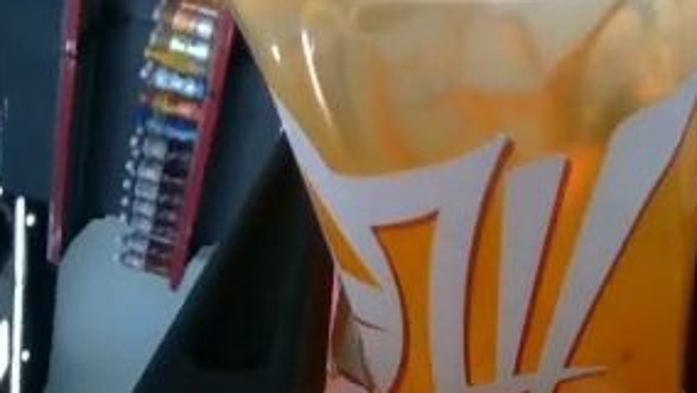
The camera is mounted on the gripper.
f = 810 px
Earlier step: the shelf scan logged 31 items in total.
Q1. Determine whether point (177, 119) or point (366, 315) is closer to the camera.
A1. point (366, 315)

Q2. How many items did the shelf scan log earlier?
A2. 31 items

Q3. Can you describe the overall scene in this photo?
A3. A see-through item with an orange lower part and large white markings fills the right side, close to the camera. On the left, a slanted row of small, colorful, shiny items sits between red edges against a dark background. A pale grey surface and a dark black shape are also visible.

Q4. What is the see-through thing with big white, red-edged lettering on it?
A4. It looks like a clear plastic package or container with orange contents.

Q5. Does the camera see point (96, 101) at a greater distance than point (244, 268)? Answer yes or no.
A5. yes

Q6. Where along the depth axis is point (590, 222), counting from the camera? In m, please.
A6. about 0.080 m

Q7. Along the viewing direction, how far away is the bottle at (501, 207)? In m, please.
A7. about 0.079 m

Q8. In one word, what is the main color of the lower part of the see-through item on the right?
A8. Orange

